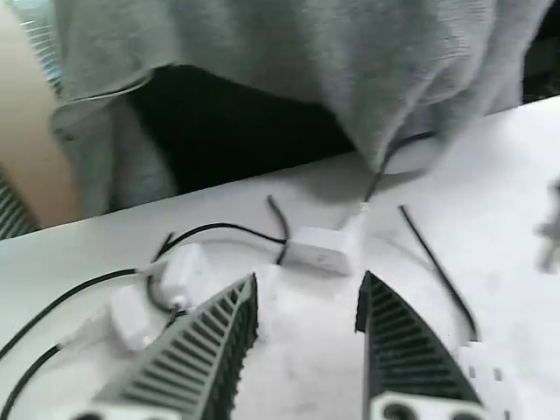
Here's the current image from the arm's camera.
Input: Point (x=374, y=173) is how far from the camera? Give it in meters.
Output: roughly 0.337 m
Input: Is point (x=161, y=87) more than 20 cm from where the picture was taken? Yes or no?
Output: yes
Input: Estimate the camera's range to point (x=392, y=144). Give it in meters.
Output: roughly 0.324 m
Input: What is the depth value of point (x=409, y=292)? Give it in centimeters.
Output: roughly 24.1 cm
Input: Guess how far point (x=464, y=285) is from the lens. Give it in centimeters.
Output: roughly 23.9 cm
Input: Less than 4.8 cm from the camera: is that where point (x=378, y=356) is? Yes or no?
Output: no
